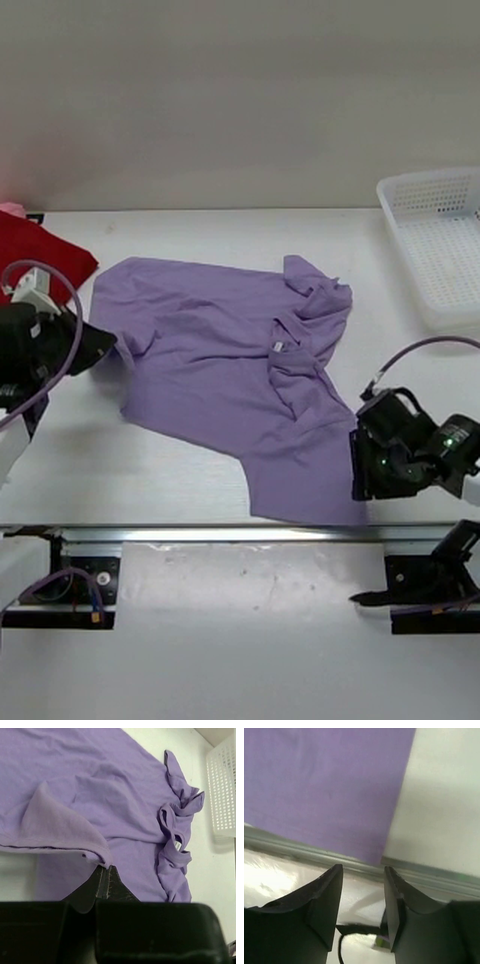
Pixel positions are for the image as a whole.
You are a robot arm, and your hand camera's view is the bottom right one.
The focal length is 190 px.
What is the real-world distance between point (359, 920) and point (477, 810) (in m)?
0.19

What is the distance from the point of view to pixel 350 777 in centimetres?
16.8

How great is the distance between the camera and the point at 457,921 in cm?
3.2

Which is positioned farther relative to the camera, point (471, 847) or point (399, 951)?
point (471, 847)

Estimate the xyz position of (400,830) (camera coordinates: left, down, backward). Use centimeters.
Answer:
(-3.7, -1.4, -18.5)

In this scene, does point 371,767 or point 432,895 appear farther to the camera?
point 432,895

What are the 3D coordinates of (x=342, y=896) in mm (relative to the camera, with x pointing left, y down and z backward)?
(24, 64, -241)

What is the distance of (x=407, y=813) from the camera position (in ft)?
0.57

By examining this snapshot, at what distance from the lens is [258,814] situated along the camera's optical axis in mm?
212

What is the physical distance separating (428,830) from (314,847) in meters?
0.12

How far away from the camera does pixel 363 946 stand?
283mm

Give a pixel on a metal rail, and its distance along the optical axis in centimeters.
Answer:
[434,875], 20.3 centimeters

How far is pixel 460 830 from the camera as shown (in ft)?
0.56

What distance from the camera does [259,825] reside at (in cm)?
21.9

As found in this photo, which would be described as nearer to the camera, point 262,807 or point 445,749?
point 445,749

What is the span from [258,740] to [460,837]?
0.653 ft

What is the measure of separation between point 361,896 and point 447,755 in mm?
173

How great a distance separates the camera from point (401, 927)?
0.06 meters
